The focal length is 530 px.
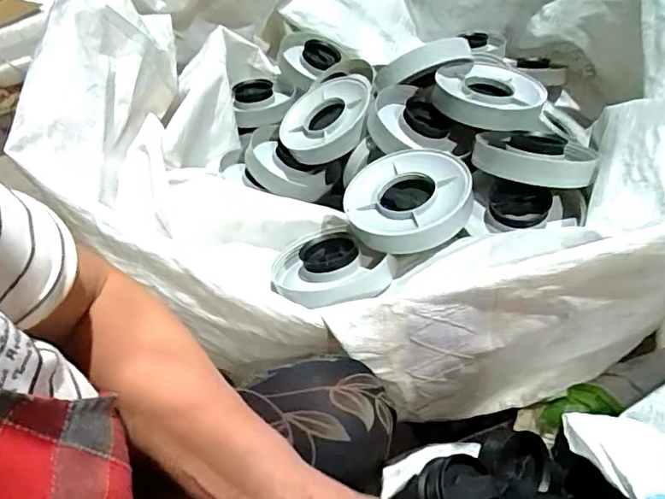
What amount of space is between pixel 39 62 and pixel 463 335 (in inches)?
22.91

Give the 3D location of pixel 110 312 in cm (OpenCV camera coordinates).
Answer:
(-14.2, 4.0, 34.2)

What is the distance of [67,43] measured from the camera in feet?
2.18

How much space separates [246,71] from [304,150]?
1.200ft

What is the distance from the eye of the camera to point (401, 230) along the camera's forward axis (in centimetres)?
61.9

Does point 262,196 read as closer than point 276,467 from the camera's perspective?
No

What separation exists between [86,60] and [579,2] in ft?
3.20

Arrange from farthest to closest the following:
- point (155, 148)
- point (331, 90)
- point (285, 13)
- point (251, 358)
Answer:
point (285, 13), point (331, 90), point (155, 148), point (251, 358)

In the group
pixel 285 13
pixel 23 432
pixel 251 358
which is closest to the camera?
pixel 23 432

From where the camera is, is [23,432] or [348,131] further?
[348,131]

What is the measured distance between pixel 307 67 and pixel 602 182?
61.1 centimetres

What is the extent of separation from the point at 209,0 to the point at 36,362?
948 mm

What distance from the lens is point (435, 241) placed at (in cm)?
62.0

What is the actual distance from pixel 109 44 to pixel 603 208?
668mm

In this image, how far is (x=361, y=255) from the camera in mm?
677

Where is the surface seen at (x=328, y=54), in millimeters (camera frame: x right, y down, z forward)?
(-7, -374, 1024)

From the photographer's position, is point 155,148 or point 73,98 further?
point 155,148

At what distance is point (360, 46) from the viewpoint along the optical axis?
1250 millimetres

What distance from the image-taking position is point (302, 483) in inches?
11.37

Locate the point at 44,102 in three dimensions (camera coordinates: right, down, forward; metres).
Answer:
(-0.334, -0.170, 0.619)

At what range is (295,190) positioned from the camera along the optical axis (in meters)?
0.83

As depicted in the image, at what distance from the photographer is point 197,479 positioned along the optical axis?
309mm

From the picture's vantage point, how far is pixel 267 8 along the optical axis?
3.936 feet
